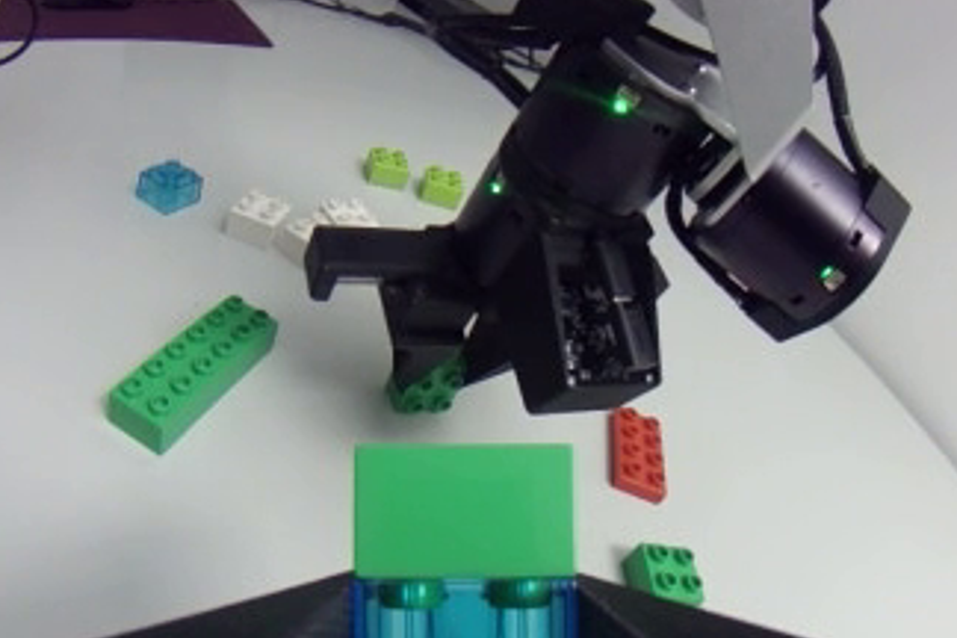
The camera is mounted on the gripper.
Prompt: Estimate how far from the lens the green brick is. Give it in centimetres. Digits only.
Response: 9.6

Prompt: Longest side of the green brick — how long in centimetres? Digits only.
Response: 3.2

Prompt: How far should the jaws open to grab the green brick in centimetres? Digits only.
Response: 1.9

